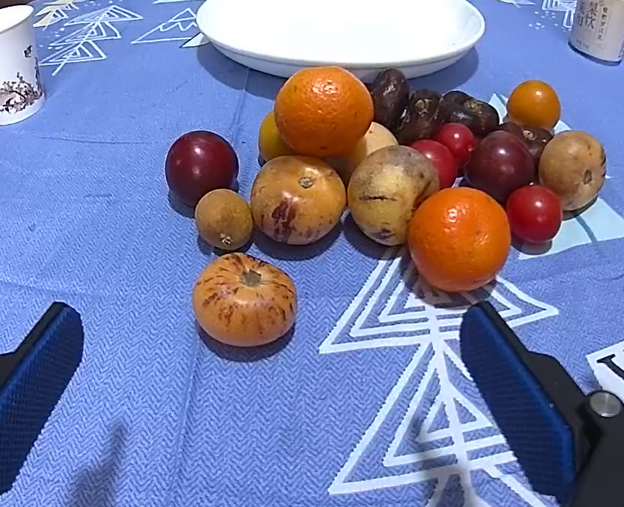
Any idea how far the blue printed tablecloth located at (98,164) is from the paper cup located at (1,63)?
a) 2 in
b) 5 in
b) 5 in

Any idea how far point (34,244) is from the wide white oval plate located at (341,23)?
a) 7 in
b) 52 in
c) 27 in
d) 14 in
d) 14 in

Any idea how far point (445,10) is from point (271,410)?
a) 58 in
b) 16 in
c) 111 in
d) 30 in
b) 16 in

Any idea how far point (84,182) is from point (223,396)?
a) 4 in
b) 7 in
c) 10 in
d) 3 in
b) 7 in

Any idea how far point (562,137) is from point (394,155)?
a) 4 in
b) 2 in
c) 13 in
d) 7 in
a) 4 in

What's the camera depth reading for the blue printed tablecloth located at (98,164)?
a) 7 in
b) 11 in
c) 4 in
d) 5 in
b) 11 in

Does the wide white oval plate located at (341,23) appear deeper in the image than point (223,396)?
a) Yes
b) No
a) Yes

